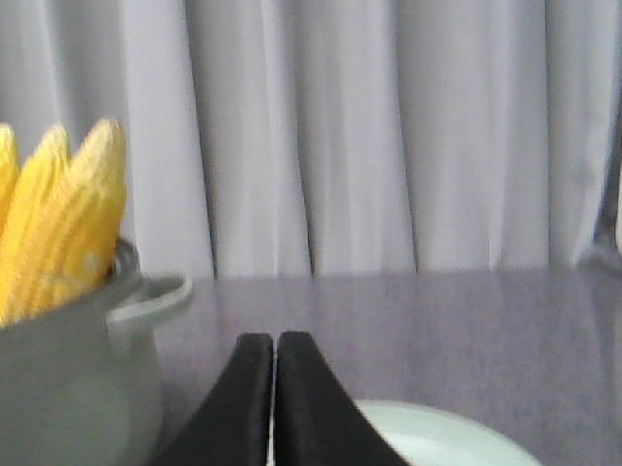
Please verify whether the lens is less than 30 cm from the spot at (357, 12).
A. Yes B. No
B
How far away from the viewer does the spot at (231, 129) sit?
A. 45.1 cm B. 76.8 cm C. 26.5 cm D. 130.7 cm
B
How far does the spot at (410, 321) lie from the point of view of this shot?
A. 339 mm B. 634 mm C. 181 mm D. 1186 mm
B
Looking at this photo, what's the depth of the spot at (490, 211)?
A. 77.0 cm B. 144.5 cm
A
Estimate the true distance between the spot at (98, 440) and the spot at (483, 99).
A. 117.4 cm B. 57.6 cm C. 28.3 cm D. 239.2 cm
B
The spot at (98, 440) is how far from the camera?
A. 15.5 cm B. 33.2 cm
B
